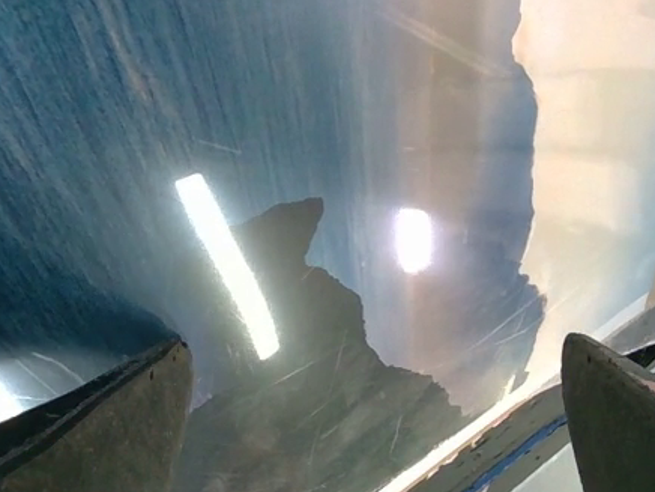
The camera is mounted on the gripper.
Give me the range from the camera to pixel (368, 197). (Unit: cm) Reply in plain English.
The z-distance from the camera to pixel (368, 197) is 15.9 cm.
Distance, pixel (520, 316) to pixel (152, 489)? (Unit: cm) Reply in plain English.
The distance of pixel (520, 316) from pixel (152, 489) is about 17.1 cm.
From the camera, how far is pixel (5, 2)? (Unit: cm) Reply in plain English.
The camera sees pixel (5, 2) at a depth of 9.2 cm.
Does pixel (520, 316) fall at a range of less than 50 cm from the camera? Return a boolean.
True
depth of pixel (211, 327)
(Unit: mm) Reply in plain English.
In this image, the depth of pixel (211, 327) is roughly 154 mm.
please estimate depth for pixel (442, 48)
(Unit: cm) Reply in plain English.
Looking through the camera, pixel (442, 48) is about 14.3 cm away.
